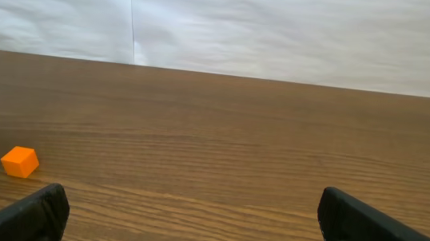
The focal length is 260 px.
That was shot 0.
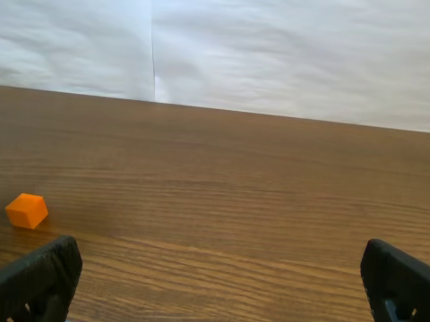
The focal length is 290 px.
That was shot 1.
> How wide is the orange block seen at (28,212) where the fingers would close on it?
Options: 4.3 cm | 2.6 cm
4.3 cm
